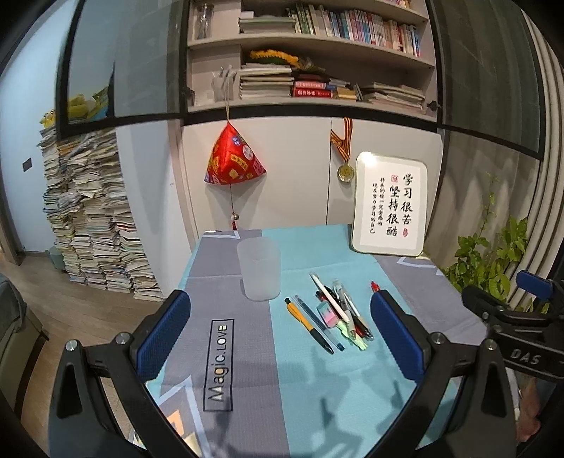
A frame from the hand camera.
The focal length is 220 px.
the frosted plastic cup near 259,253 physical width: 6.5 cm.
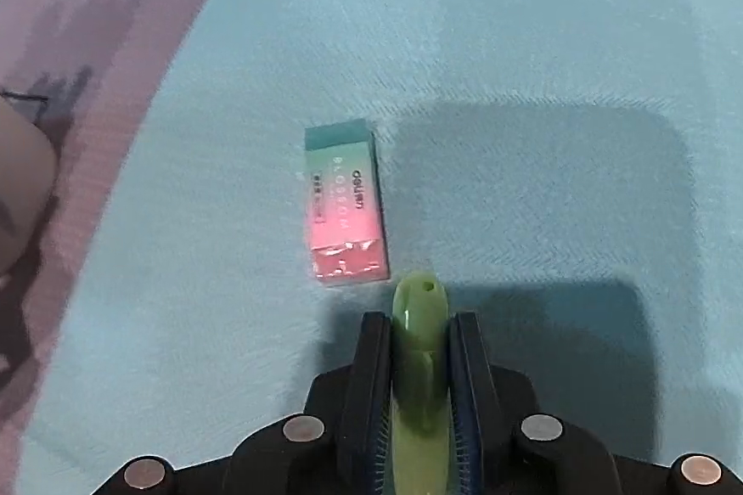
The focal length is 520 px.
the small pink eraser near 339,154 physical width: 2.0 cm.
